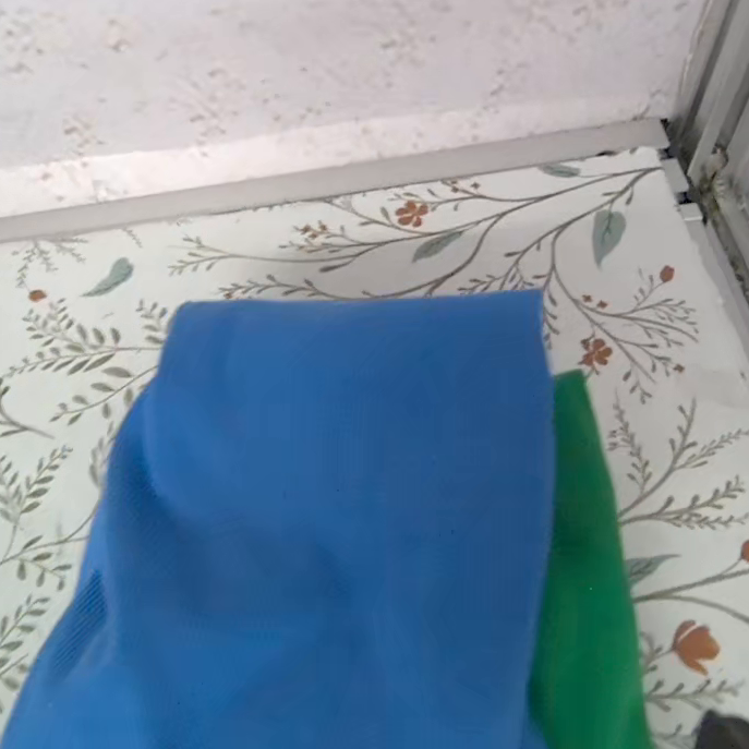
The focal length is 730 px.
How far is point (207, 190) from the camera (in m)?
0.409
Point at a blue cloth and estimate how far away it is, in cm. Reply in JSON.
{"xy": [275, 744], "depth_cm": 18.4}
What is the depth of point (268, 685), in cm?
19.2
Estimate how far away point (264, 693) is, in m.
0.191
